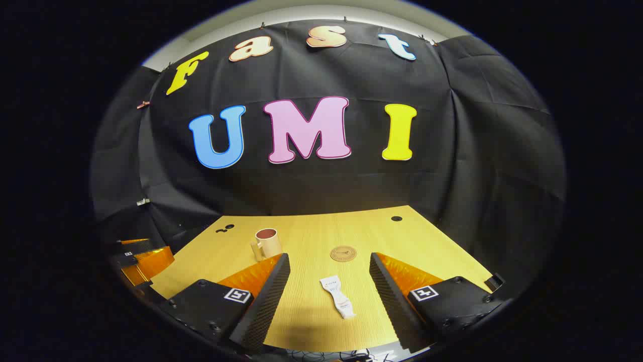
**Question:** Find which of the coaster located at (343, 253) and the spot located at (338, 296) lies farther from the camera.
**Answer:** The coaster.

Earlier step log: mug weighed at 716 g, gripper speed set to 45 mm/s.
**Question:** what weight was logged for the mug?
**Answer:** 716 g

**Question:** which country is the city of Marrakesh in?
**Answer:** Morocco

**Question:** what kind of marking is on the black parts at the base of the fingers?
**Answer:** Black-and-white square fiducial-style tags

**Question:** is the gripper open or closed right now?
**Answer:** The gripper is open, with a clear gap between its two fingers.

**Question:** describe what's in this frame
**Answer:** A fisheye view of a light wooden table with a mug, a round coaster-like disc and a white item between two gripper fingers, in front of a black curtain with colorful letters.

